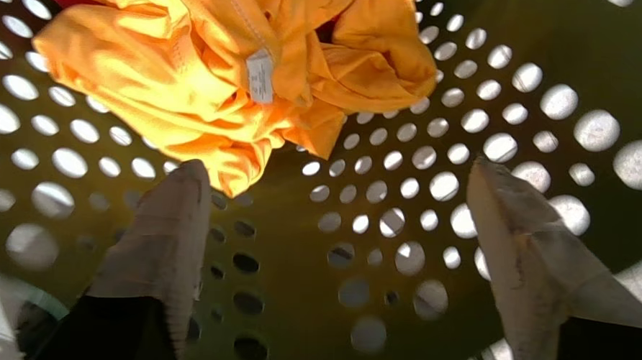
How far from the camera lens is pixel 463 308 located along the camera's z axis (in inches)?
8.91

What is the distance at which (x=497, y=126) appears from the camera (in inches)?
10.56

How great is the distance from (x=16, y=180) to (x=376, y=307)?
193 mm

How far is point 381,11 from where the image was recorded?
32.2 cm

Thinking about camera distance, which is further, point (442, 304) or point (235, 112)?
point (235, 112)

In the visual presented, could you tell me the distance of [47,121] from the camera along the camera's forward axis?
0.249m

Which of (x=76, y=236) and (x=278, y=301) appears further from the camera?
(x=278, y=301)

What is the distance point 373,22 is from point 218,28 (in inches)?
4.67

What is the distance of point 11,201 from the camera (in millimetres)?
206

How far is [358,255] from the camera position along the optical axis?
11.20 inches

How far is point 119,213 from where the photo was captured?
0.248m

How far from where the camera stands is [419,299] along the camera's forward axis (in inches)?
9.64

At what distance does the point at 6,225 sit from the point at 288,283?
0.153 meters

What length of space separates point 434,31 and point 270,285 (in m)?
0.202

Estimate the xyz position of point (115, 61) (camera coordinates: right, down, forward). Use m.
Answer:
(-0.115, -0.066, 0.257)

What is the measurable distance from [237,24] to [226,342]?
17.4cm

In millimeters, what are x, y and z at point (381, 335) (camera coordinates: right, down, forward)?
(31, 81, 242)

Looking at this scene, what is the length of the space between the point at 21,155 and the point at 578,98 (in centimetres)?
27.9

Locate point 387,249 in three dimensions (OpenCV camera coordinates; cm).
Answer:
(3.9, 4.1, 27.6)

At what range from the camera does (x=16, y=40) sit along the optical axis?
26.0 cm
